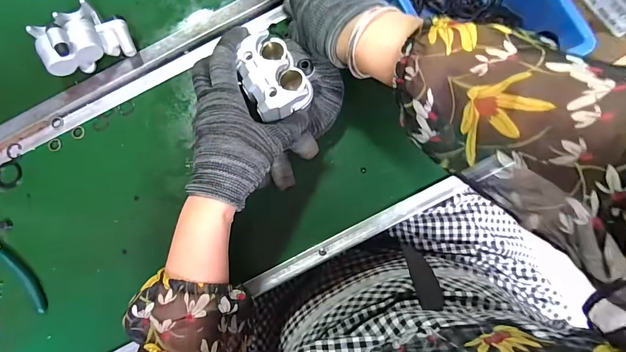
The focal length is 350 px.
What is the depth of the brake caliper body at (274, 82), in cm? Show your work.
Opposite edges: (266, 32), (266, 123)
Real size ~ 8.3 cm
Size in pixels = 123 - 32 = 91 px
Depth = focal length * real size / size in pixels = 350 * 8.3 / 91 = 31.9 cm
